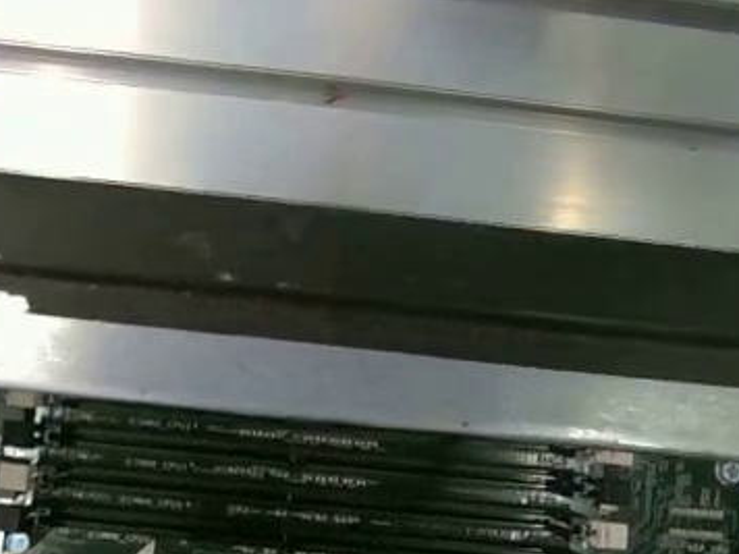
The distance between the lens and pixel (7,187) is 7 cm.
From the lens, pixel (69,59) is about 25 cm away.
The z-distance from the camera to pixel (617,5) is 27 cm.
